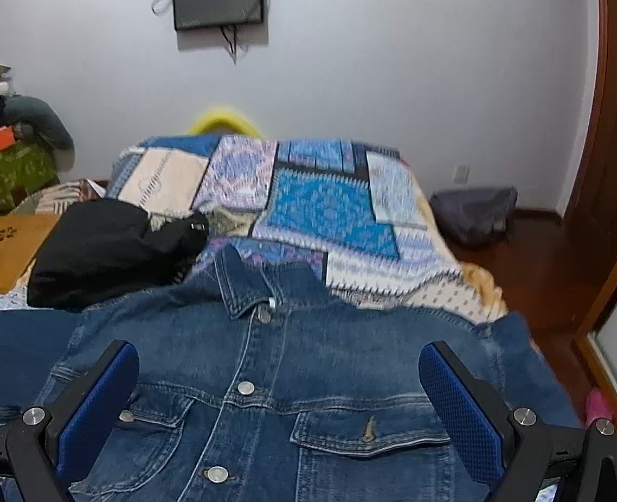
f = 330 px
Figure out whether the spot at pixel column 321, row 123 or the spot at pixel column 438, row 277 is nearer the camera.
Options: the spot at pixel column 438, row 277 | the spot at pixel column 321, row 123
the spot at pixel column 438, row 277
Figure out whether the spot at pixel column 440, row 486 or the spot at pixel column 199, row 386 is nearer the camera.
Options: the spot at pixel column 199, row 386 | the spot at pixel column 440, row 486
the spot at pixel column 440, row 486
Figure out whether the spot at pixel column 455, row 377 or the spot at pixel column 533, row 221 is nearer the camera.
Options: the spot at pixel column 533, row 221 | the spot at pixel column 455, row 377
the spot at pixel column 455, row 377
